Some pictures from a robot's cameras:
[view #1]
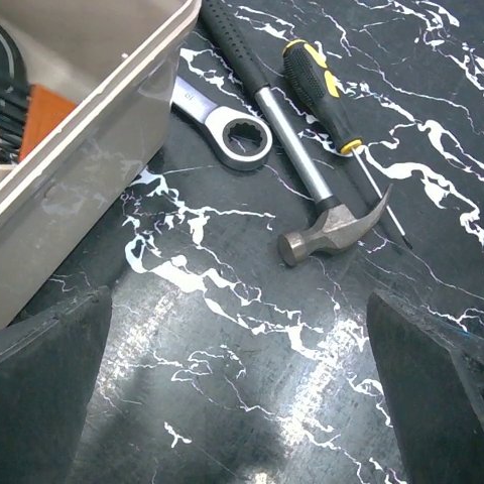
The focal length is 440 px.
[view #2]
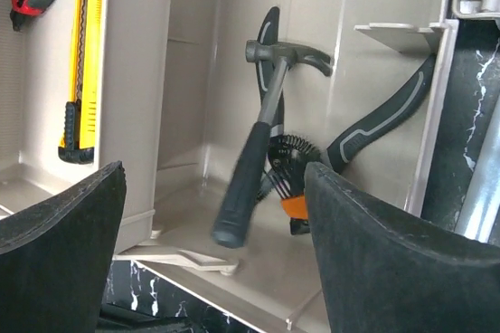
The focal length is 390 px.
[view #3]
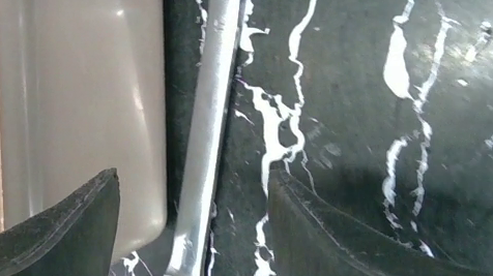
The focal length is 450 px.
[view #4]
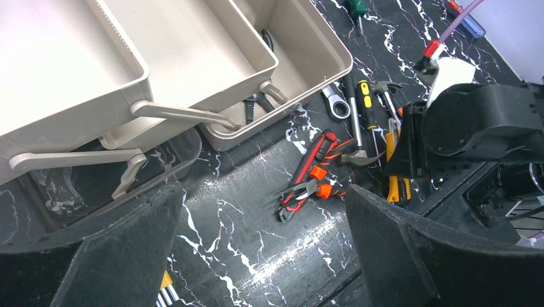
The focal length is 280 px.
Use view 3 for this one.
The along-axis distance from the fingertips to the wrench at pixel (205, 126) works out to 58 millimetres.
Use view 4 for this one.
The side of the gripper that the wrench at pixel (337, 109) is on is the right.
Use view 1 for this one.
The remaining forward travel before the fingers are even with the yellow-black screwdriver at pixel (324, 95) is 178 millimetres.
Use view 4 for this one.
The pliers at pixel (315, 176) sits 248 millimetres from the gripper's fingertips.
